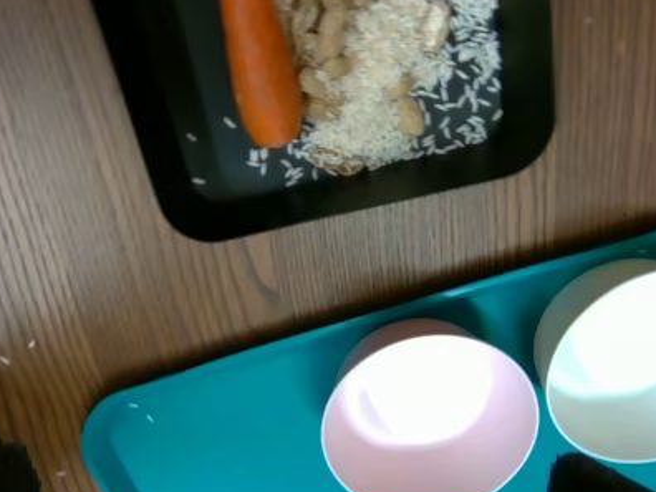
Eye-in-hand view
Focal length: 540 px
For a robot that picked up the small pink round bowl seen at column 429, row 424, which way would it carry it to reach the carrot, left or right in the frame?
Answer:
left
Is a 40 cm forward movement of the gripper going to undershoot the carrot with the fingertips? Return a boolean.
Answer:
false
To get the teal tray seen at column 201, row 441 over to the carrot, would it have to move closer to the camera or farther from the camera?
Answer:
closer
which way do i move the gripper sideways to get away from the teal tray seen at column 201, row 441?
Answer:
right
Picture-wise, does getting the carrot to the small pink round bowl seen at column 429, row 424 require moving it down or up?
Answer:
down
Up or down in the image: which way must the carrot move to reach the teal tray seen at column 201, row 441?
Answer:
down
